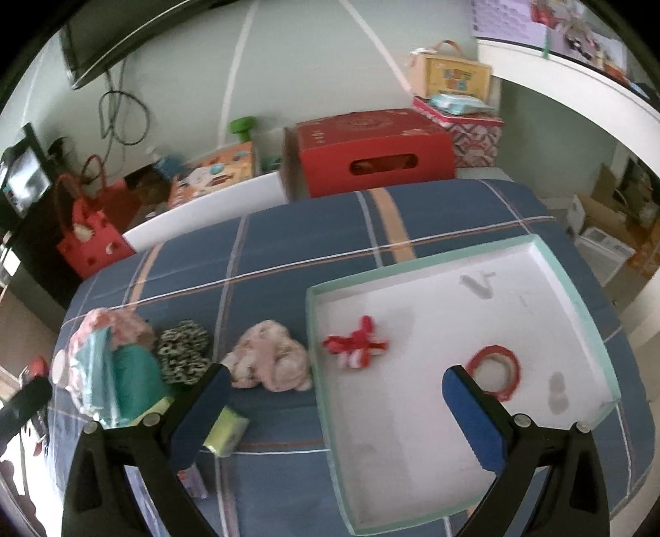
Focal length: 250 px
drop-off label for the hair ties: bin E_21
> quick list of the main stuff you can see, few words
tray, red ring, scrunchies, boxes, red bags, screen
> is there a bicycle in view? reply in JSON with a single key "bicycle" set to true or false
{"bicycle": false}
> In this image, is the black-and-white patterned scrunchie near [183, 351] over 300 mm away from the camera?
no
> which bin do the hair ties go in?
bin E_21
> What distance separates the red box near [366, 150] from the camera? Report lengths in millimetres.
around 454 mm
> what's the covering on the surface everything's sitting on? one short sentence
It's a dark blue cloth with a plaid pattern of pale and tan lines.
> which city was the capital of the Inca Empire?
Cusco
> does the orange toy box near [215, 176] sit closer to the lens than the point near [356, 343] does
no
